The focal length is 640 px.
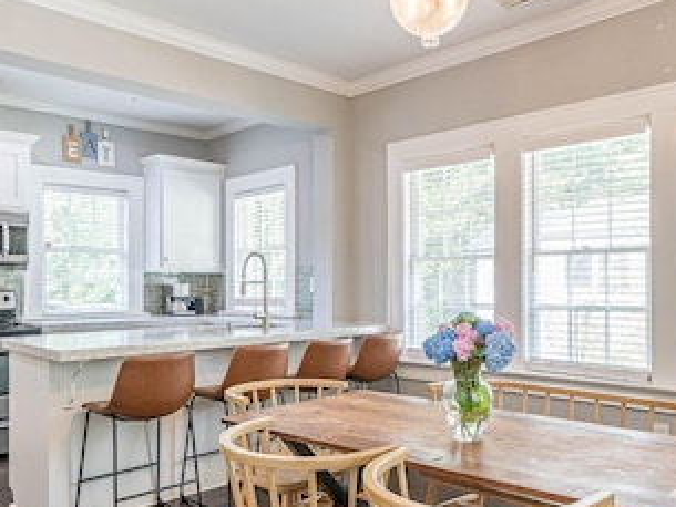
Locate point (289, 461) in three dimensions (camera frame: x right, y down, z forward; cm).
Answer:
(-12, 54, 165)

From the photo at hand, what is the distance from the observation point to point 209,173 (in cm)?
649

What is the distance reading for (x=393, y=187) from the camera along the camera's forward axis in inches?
185

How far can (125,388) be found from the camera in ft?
10.1

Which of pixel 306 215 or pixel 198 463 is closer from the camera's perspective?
pixel 198 463

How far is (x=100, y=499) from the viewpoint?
11.2 feet

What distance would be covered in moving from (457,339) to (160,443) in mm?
2302

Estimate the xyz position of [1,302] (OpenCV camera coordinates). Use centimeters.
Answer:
(-269, 40, 523)

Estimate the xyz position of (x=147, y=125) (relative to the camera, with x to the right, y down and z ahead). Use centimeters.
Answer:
(-183, -123, 635)

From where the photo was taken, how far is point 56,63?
3513mm

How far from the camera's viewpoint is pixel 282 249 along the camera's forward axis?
19.6 ft

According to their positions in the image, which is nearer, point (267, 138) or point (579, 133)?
point (579, 133)

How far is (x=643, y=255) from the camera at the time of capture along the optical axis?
11.3ft

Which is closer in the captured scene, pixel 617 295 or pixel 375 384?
pixel 617 295

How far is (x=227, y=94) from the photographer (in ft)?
14.0

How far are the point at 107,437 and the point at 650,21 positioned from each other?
365cm

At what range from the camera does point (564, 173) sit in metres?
3.79

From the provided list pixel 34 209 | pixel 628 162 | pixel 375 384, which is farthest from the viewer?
pixel 34 209

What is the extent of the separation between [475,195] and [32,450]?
3.01 meters

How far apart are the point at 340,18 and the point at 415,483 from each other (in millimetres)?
2764

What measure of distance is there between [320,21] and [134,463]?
2762 millimetres

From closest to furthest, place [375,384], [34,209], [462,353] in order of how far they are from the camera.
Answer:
1. [462,353]
2. [375,384]
3. [34,209]

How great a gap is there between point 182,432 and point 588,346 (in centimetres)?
243
